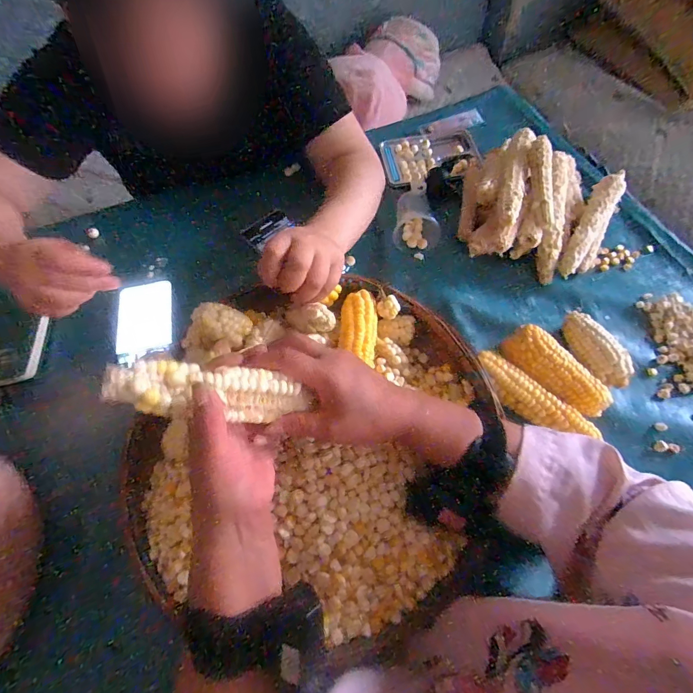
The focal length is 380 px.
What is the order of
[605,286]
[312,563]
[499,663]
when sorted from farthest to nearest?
[605,286], [312,563], [499,663]

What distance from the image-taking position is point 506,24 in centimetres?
110.1

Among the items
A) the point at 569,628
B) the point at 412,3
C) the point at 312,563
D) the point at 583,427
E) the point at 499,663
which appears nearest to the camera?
the point at 569,628

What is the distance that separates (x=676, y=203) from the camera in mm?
575

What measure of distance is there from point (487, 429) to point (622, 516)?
10.7 centimetres

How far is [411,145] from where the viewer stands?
0.65 meters

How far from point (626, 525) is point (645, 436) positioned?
207 mm

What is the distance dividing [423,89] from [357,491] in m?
1.18

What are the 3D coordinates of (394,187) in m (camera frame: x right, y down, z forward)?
(0.076, -0.253, 0.603)

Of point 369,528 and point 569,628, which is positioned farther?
point 369,528

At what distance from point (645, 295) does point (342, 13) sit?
1.08 metres

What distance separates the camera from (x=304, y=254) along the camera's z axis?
14.17 inches

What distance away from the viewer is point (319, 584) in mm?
318

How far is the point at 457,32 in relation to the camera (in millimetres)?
1143

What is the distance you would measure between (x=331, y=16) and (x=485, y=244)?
935 mm

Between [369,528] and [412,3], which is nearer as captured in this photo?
[369,528]

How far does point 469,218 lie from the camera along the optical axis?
553mm

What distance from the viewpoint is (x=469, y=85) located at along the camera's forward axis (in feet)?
3.96

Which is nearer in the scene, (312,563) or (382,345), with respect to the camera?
(312,563)

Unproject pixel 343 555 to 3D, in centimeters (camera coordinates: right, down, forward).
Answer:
(-0.2, 17.7, 32.0)

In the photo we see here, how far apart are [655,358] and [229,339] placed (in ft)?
1.68

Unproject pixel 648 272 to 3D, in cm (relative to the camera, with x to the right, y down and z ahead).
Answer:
(41.4, -10.2, 52.0)

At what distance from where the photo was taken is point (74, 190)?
605mm
